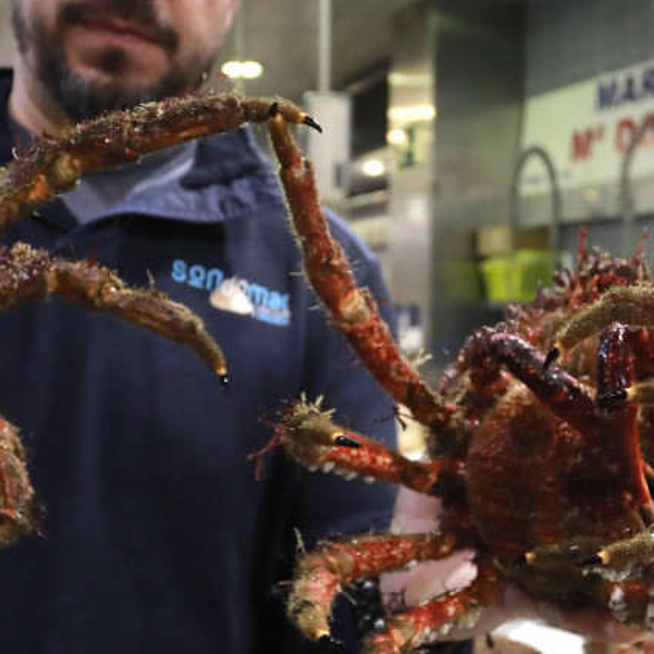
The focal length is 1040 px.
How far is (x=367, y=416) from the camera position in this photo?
137cm

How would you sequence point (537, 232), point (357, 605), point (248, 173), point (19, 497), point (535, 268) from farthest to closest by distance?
point (537, 232) > point (535, 268) > point (248, 173) > point (357, 605) > point (19, 497)

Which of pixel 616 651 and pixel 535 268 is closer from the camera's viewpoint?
pixel 616 651

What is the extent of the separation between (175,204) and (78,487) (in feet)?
1.18

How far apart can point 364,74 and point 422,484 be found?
9.58ft

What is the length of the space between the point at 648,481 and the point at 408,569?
0.30 m

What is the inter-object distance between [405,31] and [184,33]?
3.57m

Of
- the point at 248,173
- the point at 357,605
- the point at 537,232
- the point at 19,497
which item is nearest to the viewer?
the point at 19,497

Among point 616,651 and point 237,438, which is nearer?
point 237,438

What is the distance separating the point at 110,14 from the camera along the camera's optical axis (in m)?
1.23

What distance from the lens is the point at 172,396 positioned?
1270 mm

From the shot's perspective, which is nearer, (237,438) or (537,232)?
(237,438)

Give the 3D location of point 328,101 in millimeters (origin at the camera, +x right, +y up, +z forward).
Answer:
(6, 523, 2420)

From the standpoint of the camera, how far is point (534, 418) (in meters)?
0.88

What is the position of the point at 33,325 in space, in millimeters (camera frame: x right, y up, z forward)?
(-347, 1, 1254)

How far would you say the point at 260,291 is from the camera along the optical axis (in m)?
1.32

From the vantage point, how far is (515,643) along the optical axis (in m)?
1.86

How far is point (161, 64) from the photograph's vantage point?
4.18 feet

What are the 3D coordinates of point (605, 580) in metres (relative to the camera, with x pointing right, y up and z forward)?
(0.23, -0.21, 0.83)

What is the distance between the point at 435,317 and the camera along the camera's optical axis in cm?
496

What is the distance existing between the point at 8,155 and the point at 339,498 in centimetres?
59

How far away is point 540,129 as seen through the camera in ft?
16.7

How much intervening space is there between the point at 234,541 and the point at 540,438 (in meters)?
0.54
